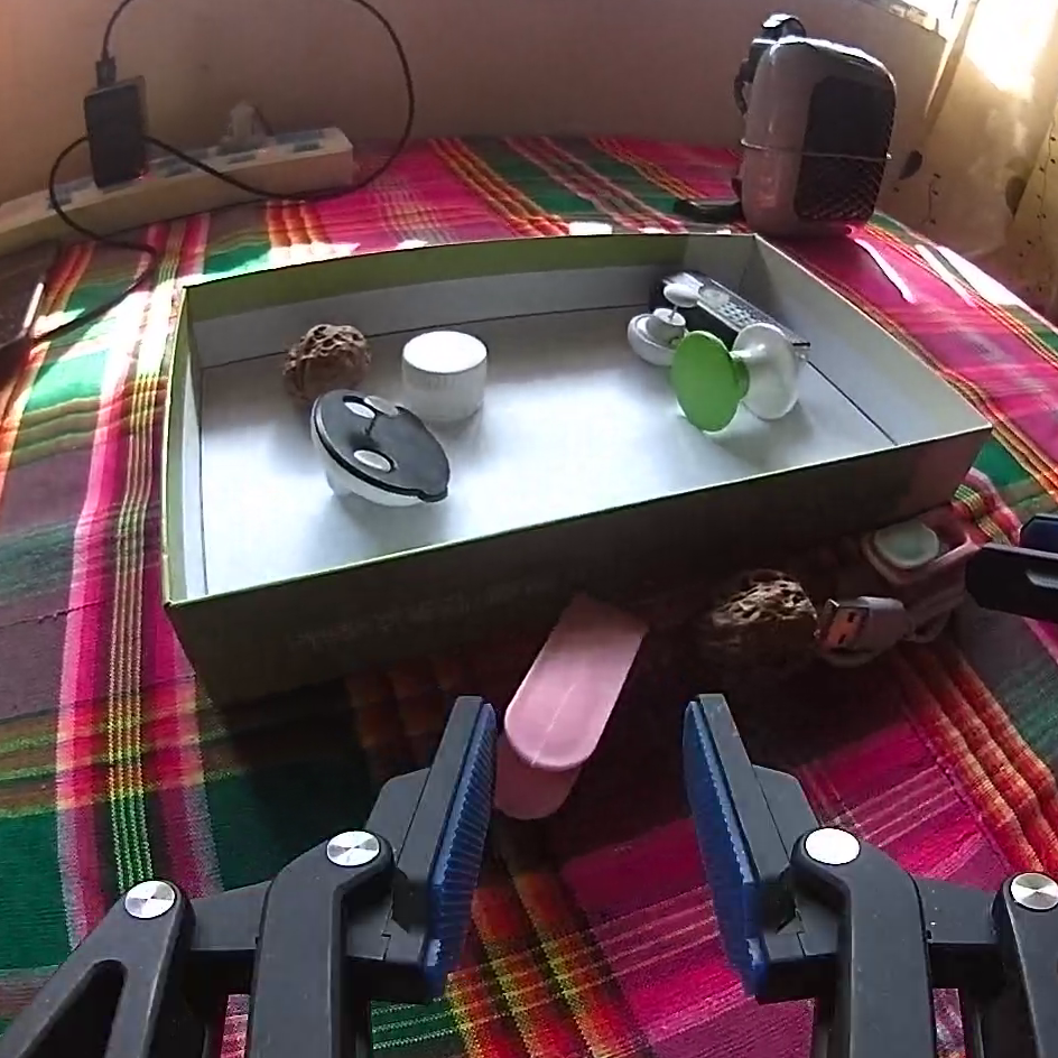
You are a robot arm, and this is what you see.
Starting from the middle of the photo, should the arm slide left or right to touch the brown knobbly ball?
left
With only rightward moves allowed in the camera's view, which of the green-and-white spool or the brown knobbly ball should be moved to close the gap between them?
the brown knobbly ball
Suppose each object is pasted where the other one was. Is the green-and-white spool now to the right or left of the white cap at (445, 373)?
left
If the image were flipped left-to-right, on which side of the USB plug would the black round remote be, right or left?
right
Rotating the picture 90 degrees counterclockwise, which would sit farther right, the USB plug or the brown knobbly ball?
the USB plug
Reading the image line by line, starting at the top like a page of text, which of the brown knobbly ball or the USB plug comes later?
the USB plug
